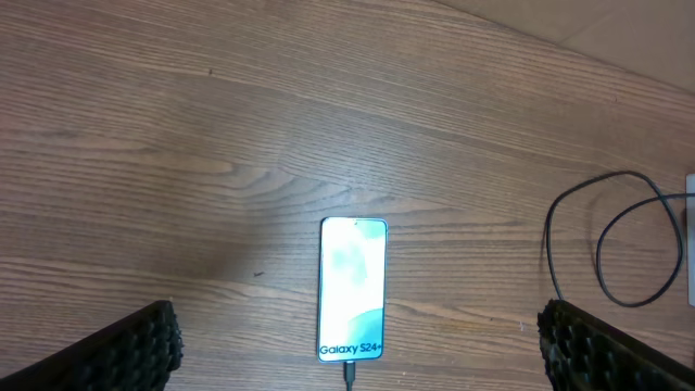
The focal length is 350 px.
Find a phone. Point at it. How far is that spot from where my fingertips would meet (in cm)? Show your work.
Where the fingertips would meet: at (344, 320), depth ≈ 9.5 cm
Phone: at (353, 237), depth ≈ 39.2 cm
Ahead = object depth - fingertip depth = 39.2 - 9.5 = 29.7 cm
Right of the fingertips ≈ 0.7 cm
Down from the fingertips ≈ 1.2 cm
Total distance = sqrt(ahead^2 + right^2 + down^2) = sqrt(29.7^2 + 0.7^2 + 1.2^2) = 29.7 cm
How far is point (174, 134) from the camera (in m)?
0.36
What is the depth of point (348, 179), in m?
0.40
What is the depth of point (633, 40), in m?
0.46
